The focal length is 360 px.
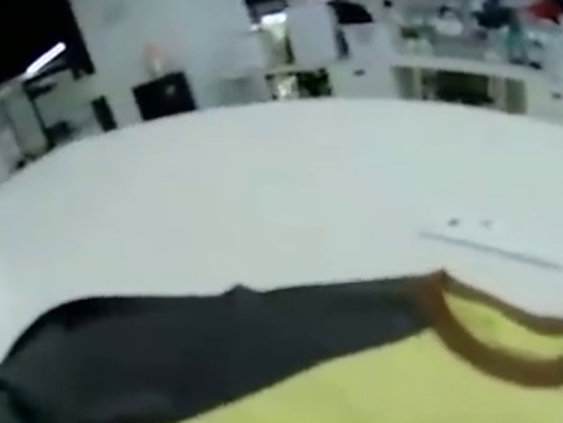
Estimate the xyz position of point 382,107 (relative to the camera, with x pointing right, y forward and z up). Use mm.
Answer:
(232, 781, 247)

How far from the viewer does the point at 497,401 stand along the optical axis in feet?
0.48

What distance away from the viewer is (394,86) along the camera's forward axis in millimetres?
2035

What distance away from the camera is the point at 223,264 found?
0.30 metres

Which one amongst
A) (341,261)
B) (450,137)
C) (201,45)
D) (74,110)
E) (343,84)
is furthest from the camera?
(74,110)

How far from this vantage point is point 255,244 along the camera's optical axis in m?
0.32

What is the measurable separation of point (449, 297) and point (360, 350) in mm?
73

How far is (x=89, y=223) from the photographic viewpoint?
46.3 cm

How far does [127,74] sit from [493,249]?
2906 mm

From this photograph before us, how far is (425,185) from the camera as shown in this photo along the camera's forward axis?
0.39 meters

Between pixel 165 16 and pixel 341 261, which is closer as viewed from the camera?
pixel 341 261

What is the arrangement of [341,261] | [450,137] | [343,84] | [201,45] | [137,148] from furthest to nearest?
[201,45]
[343,84]
[137,148]
[450,137]
[341,261]

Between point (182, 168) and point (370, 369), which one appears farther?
point (182, 168)

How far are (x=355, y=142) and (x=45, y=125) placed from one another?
19.354ft

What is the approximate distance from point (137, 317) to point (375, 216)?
230 millimetres

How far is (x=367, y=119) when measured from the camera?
68.6 centimetres

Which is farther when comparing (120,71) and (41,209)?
(120,71)

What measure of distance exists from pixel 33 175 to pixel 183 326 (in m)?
1.20

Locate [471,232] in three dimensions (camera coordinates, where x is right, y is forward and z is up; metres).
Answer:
(0.171, 0.294, -0.007)

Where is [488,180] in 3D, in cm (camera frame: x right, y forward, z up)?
(25.0, 38.8, 5.4)

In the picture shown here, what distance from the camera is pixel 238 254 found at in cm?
31.1

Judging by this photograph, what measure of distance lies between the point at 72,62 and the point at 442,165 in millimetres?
3246

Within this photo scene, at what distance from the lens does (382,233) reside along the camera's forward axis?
0.31 metres
